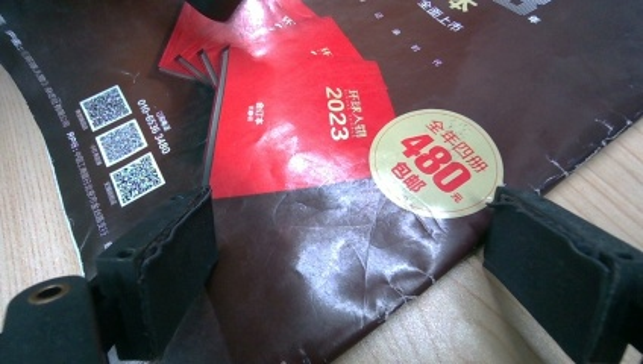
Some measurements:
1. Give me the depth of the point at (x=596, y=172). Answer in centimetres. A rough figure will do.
about 11 centimetres
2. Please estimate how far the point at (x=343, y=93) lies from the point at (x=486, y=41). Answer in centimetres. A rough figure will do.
about 6 centimetres
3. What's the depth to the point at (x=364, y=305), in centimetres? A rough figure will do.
about 9 centimetres
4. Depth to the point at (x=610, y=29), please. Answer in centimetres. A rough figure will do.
about 13 centimetres
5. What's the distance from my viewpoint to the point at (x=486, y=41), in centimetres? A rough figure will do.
about 14 centimetres
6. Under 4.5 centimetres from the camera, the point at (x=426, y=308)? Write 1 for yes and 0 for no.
0
